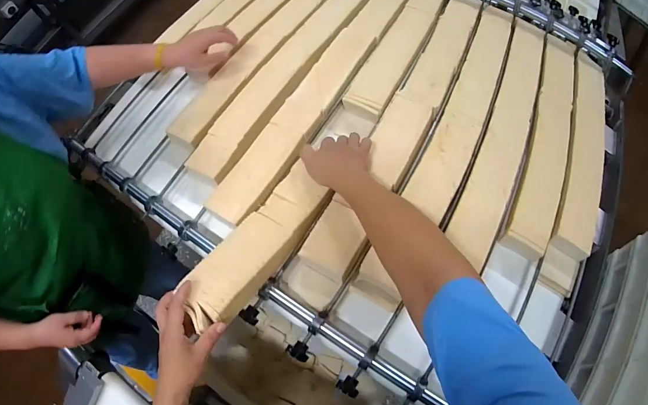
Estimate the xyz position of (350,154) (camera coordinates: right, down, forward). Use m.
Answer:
(0.042, -0.076, 0.566)

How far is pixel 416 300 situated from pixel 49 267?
610 millimetres

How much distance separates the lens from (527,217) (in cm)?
52.2

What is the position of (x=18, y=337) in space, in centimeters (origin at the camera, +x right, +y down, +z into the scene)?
(-51.0, 22.7, 41.1)

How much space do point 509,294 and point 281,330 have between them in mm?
914

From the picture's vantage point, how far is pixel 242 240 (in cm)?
52.6

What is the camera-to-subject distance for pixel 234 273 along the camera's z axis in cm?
47.2

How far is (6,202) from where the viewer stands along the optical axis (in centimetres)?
41.1

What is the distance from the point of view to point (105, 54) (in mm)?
606

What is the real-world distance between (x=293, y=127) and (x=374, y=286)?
31.2cm

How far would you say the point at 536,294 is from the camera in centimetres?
50.2

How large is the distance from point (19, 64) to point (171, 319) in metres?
0.537

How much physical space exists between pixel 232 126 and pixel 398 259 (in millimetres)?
431

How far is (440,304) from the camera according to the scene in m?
0.307

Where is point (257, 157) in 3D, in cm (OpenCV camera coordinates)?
(-11.6, -8.1, 63.0)

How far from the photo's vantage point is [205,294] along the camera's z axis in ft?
1.456

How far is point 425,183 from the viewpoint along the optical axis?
0.570m
